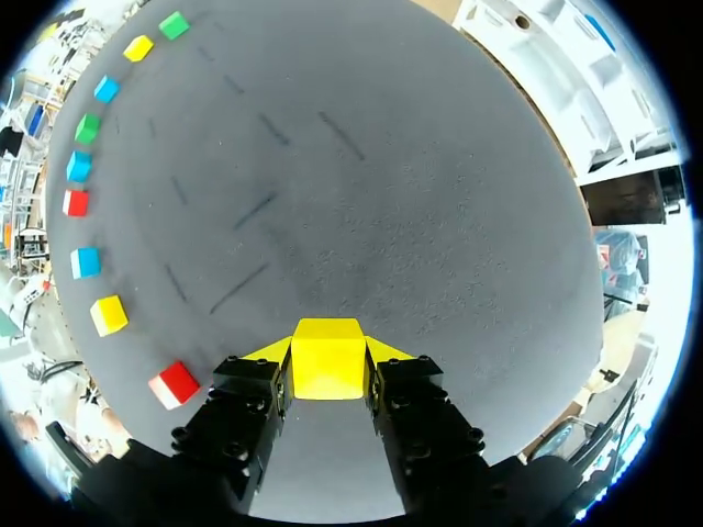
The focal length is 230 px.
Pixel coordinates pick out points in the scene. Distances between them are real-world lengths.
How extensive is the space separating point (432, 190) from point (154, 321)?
24.4cm

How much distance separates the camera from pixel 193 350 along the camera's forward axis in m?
0.151

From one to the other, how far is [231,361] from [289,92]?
170mm

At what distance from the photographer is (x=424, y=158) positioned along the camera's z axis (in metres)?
0.134

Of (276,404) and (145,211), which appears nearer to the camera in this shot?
(276,404)

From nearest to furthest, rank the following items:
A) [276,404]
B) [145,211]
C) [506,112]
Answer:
[276,404] < [506,112] < [145,211]

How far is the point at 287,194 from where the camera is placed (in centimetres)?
14.0

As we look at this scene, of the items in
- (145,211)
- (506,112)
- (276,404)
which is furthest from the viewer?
(145,211)

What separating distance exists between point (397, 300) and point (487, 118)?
157 mm

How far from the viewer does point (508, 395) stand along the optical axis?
0.139 meters

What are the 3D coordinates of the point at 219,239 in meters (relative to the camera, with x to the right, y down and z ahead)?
(-0.080, -0.011, 0.144)

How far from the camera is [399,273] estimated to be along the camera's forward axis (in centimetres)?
13.9

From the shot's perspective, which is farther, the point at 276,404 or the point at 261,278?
the point at 261,278

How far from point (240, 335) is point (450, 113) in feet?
0.721

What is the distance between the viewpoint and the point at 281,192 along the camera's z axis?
140mm

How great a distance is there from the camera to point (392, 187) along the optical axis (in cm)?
13.6

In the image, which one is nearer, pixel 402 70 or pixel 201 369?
pixel 402 70

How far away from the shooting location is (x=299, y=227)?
14.1 centimetres

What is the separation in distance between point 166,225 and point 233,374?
5.72 inches

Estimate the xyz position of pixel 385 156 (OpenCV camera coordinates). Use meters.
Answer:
(0.030, -0.063, 0.135)

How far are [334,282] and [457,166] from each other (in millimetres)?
113

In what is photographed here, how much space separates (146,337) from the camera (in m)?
0.154

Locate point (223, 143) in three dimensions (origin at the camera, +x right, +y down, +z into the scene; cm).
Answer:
(-8.3, -8.3, 14.1)
